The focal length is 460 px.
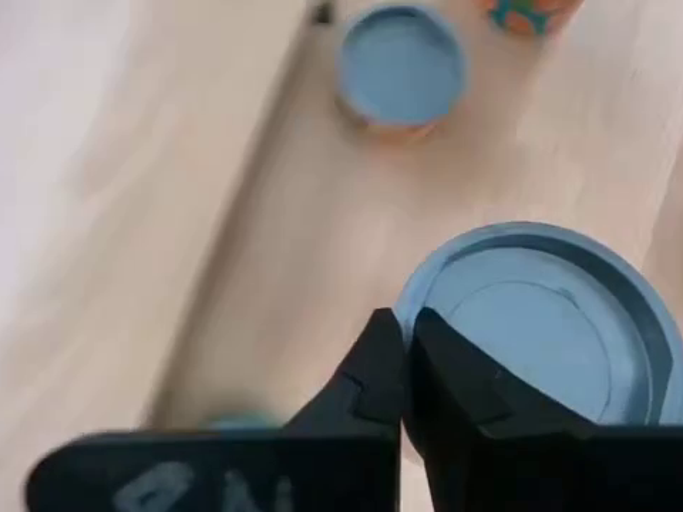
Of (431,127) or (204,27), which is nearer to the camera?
(204,27)

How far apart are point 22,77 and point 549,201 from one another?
27.6 centimetres

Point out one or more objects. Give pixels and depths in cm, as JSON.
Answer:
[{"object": "can", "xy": [542, 334], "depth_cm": 10.8}]

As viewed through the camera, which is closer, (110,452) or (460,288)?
(110,452)

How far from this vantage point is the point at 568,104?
267mm

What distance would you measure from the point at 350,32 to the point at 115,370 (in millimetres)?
196

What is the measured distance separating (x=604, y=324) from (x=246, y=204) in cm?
19.6

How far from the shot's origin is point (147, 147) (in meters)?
0.213

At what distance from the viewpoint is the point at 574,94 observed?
26.7 cm

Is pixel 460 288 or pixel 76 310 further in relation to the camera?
pixel 76 310

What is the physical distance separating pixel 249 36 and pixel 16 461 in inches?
8.52

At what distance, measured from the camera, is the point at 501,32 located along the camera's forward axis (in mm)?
269

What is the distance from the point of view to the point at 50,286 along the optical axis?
0.208 m

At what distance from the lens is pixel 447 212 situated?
0.261 meters

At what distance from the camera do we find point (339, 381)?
0.069 meters

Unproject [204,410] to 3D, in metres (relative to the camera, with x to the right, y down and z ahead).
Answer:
(-0.074, 0.083, 0.250)

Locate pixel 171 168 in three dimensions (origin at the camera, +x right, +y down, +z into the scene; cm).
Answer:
(-7.7, -4.0, 21.2)

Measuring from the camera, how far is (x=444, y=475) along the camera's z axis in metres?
0.068
